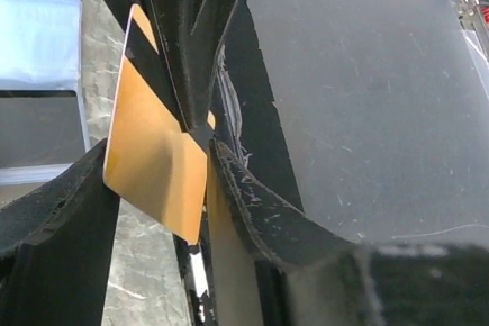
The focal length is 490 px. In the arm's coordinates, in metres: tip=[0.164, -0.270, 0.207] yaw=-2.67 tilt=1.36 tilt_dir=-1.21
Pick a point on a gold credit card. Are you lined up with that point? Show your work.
Gold credit card: pixel (151, 157)
Going straight down, the gripper lands at: (160, 152)
Gap right in the image ~ -0.005 m
Gap up in the image ~ -0.004 m
Image right, in the arm's axes = (cos(yaw), sin(yaw)) = (cos(-2.67), sin(-2.67)) = (-0.891, -0.454)
Image up, in the arm's axes = (-sin(yaw), cos(yaw)) = (0.454, -0.891)
Move = gap right * image right + gap up * image up = -0.005 * (-0.891, -0.454) + (-0.004) * (0.454, -0.891) = (0.003, 0.006) m
Target = tip + move = (0.164, -0.270) + (0.003, 0.006) = (0.167, -0.264) m
Distance to move = sqrt(0.003**2 + 0.006**2) = 0.007 m
Lined up (within 0.02 m)? 0.007 < 0.02, so yes
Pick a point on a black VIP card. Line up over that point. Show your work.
Black VIP card: pixel (11, 130)
Going straight down, the gripper lands at: (160, 152)
Gap right in the image ~ -0.025 m
Gap up in the image ~ 0.062 m
Image right, in the arm's axes = (cos(yaw), sin(yaw)) = (cos(-2.67), sin(-2.67)) = (-0.891, -0.454)
Image up, in the arm's axes = (-sin(yaw), cos(yaw)) = (0.454, -0.891)
Move = gap right * image right + gap up * image up = -0.025 * (-0.891, -0.454) + 0.062 * (0.454, -0.891) = (0.050, -0.044) m
Target = tip + move = (0.164, -0.270) + (0.050, -0.044) = (0.214, -0.314) m
Distance to move = sqrt(0.050**2 + (-0.044)**2) = 0.067 m
Lined up to begin with (within 0.02 m)? 0.067 >= 0.02, so no
